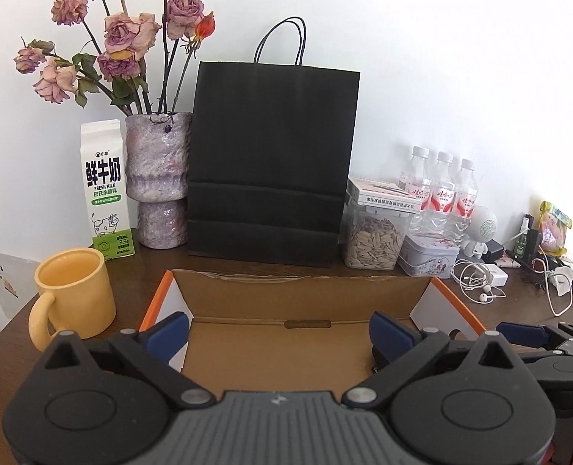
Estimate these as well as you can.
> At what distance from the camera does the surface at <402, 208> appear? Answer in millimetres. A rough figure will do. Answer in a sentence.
The surface at <402, 208> is at a depth of 384 mm.
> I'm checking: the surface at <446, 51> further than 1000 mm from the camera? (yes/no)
No.
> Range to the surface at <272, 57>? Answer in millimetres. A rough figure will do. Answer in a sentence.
The surface at <272, 57> has a depth from the camera of 451 mm.
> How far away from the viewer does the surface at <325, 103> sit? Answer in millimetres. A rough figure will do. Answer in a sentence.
The range from the camera to the surface at <325, 103> is 394 mm.
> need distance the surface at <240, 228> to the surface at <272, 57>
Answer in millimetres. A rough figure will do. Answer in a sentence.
The surface at <240, 228> and the surface at <272, 57> are 321 mm apart.
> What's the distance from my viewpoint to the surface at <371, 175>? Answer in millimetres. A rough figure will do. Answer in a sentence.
The surface at <371, 175> is at a depth of 548 mm.
